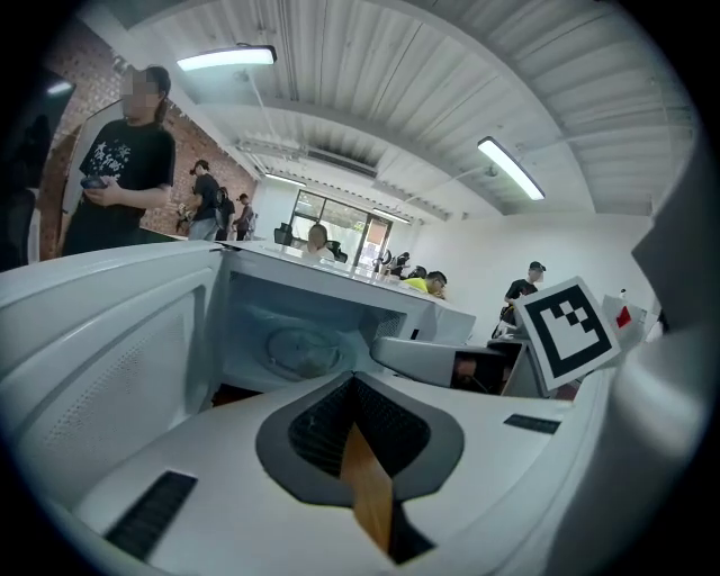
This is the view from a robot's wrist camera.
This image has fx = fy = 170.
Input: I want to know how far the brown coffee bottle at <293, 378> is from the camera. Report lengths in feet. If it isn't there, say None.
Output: None
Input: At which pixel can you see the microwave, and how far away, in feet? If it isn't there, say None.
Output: <336, 284>, 0.8 ft
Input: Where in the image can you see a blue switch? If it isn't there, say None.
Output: None
